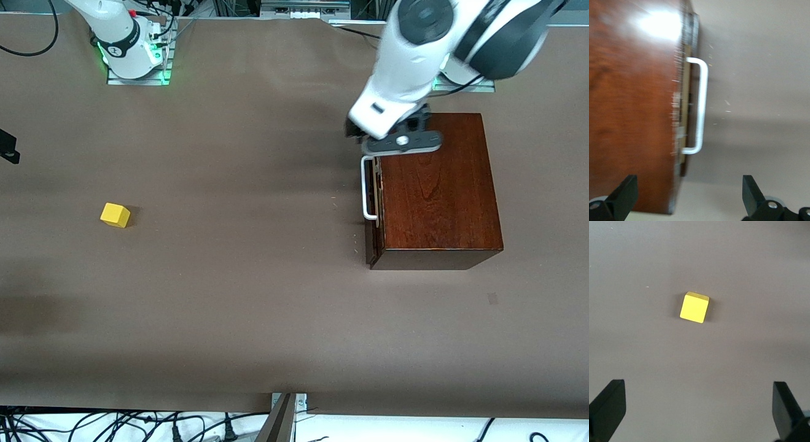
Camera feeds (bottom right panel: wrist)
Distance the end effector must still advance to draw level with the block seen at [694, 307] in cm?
35.2
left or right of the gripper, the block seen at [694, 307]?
left
